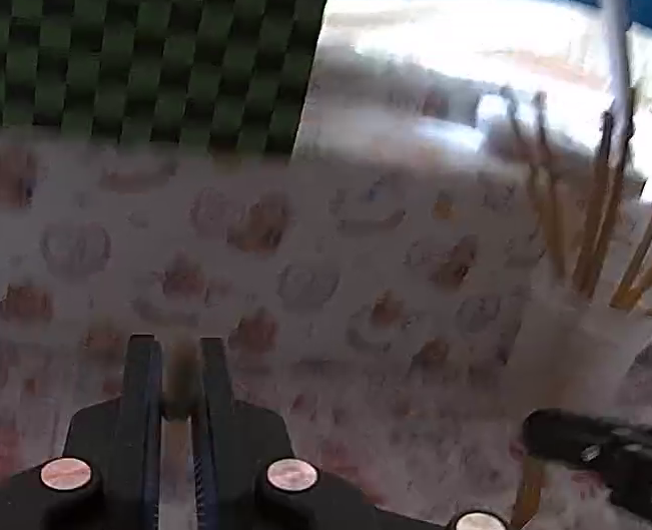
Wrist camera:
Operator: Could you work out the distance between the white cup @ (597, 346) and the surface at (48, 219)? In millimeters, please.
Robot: 315 mm
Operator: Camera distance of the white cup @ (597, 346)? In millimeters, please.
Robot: 343 mm
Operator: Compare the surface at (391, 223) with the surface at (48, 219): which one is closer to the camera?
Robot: the surface at (48, 219)
